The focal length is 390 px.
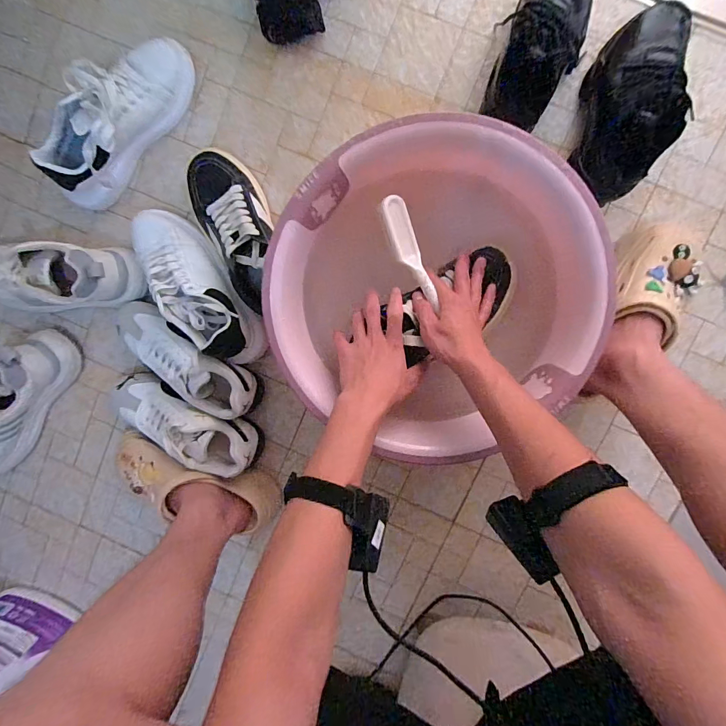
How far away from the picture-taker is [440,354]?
1.521 feet

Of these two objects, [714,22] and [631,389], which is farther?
[714,22]

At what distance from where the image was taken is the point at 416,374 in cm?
50.2

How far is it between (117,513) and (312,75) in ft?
2.700

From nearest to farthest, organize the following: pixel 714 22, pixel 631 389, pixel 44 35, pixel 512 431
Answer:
1. pixel 512 431
2. pixel 631 389
3. pixel 714 22
4. pixel 44 35

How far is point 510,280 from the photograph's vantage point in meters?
0.546

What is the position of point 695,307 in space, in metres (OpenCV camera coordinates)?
(0.507, -0.089, 0.601)

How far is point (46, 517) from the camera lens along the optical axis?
736mm

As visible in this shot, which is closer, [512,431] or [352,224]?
[512,431]

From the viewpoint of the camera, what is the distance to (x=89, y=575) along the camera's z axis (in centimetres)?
75.5

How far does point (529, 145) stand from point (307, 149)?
33.1cm

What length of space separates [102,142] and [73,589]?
79.6 cm

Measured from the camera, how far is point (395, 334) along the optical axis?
497mm

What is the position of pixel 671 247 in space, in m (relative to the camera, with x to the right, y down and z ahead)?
(0.409, -0.156, 0.516)

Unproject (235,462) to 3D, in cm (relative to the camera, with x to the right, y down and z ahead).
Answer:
(-19.1, 14.5, 59.2)

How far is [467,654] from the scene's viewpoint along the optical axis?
0.609m

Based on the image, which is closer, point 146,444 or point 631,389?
point 631,389

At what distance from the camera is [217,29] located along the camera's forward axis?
1.866 feet

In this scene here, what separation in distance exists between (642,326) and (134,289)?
2.413 ft

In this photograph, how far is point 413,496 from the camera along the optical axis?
677mm

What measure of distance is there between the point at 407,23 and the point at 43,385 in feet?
2.634

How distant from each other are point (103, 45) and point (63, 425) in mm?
636

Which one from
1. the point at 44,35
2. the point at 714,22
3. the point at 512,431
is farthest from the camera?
the point at 44,35
